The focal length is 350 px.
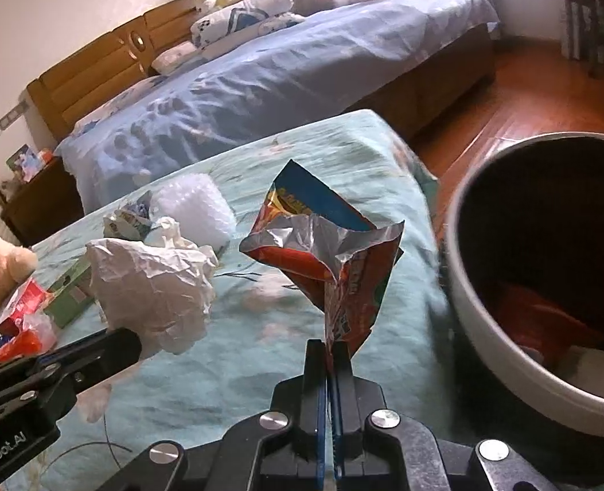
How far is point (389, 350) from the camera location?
169 mm

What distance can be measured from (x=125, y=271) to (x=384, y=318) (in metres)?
0.13

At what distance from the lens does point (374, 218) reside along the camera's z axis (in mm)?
248

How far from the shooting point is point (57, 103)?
187.1 centimetres

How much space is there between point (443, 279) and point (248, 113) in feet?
2.06

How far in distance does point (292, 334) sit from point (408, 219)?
0.378 feet

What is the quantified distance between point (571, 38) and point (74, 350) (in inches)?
98.28

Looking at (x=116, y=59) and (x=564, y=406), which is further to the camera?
(x=116, y=59)

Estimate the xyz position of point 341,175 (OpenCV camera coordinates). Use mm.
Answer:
(34, -62, 305)

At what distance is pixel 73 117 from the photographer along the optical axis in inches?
77.50

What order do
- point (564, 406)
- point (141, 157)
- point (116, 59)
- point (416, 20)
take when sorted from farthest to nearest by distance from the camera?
point (116, 59), point (416, 20), point (141, 157), point (564, 406)

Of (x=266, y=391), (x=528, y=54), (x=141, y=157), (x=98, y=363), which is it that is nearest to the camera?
(x=98, y=363)

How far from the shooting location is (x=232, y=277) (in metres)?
0.26

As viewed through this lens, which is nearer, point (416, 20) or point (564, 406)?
point (564, 406)

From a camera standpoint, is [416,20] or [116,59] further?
[116,59]

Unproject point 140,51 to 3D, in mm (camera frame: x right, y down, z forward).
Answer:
(-1214, -1442, 2148)

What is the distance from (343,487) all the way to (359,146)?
0.986 ft

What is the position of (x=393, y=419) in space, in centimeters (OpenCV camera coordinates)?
(2.1, 4.1, 7.4)

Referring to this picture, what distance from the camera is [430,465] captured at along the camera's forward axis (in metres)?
0.06

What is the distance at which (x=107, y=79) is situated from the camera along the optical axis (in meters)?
2.06

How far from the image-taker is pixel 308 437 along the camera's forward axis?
0.07 meters

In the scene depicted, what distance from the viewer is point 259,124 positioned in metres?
0.73

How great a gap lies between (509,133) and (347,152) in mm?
1132
